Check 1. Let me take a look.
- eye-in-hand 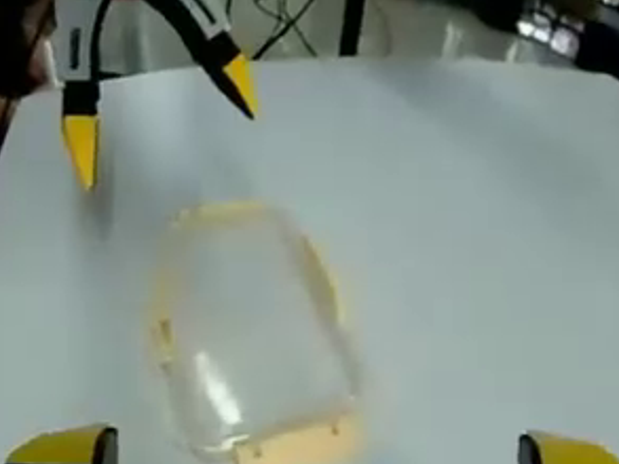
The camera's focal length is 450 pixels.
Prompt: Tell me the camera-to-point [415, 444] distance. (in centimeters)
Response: 21.7 cm

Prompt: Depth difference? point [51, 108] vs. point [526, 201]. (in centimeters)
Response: 6.1 cm

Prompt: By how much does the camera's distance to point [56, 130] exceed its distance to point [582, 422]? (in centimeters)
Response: 19.4 cm

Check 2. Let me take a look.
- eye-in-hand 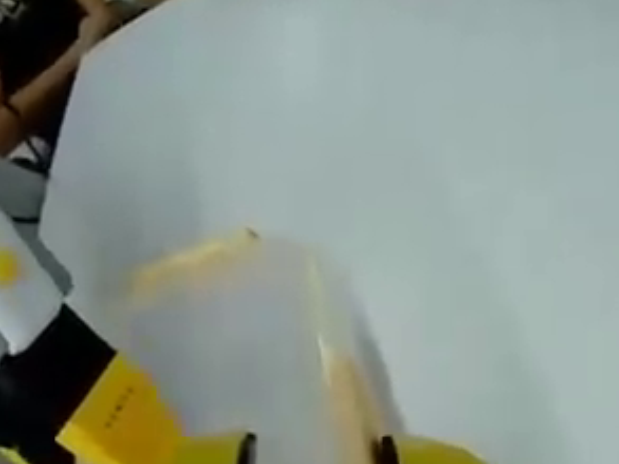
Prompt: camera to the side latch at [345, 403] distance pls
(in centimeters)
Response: 19.2 cm

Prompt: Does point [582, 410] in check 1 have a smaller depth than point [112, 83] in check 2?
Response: yes

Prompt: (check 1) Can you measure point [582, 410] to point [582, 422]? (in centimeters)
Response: 1.0 cm

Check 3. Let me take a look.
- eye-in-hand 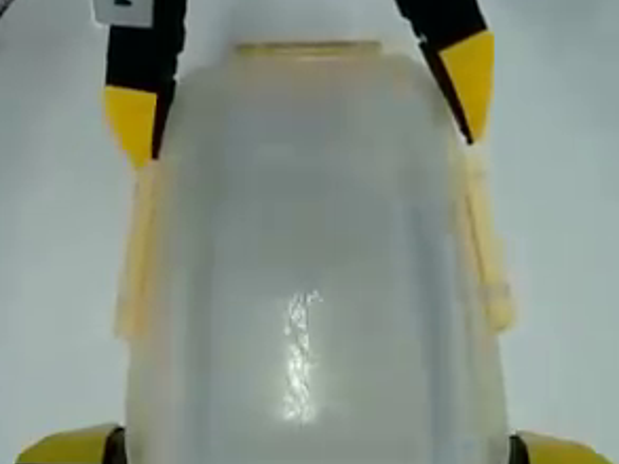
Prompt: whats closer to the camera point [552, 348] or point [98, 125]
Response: point [552, 348]

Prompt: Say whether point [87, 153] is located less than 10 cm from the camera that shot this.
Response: no

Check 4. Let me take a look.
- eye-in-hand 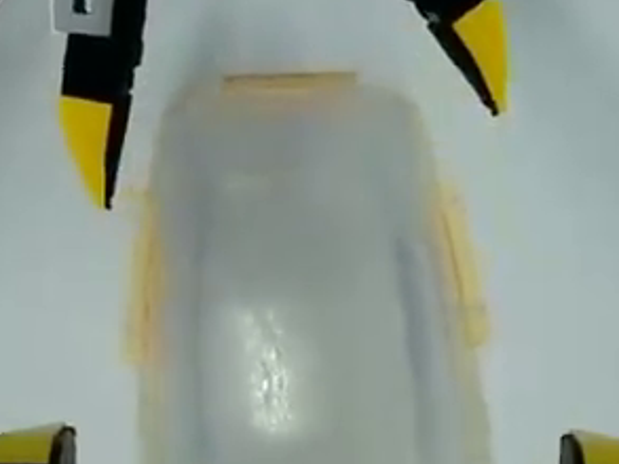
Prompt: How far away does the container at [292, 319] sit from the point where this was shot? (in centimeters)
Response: 20.9 cm

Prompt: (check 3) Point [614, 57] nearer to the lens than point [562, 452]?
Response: no

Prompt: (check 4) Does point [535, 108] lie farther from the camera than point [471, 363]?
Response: yes

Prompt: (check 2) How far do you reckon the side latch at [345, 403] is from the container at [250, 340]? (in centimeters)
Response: 6.2 cm

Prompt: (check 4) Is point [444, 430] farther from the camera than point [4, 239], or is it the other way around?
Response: point [4, 239]

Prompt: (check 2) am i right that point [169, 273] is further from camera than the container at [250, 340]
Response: yes

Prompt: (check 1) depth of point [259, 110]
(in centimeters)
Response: 47.2 cm

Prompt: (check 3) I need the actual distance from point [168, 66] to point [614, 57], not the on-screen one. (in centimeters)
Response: 35.1 cm

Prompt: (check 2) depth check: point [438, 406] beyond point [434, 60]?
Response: no

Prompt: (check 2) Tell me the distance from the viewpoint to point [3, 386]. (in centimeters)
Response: 7.6 cm

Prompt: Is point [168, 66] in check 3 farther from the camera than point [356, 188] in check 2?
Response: no

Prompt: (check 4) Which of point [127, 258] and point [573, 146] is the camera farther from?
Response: point [573, 146]

